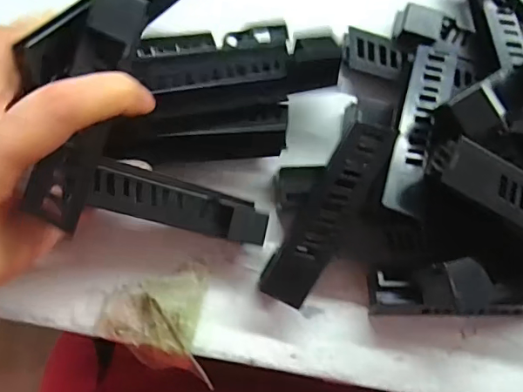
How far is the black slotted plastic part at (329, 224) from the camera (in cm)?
24.6
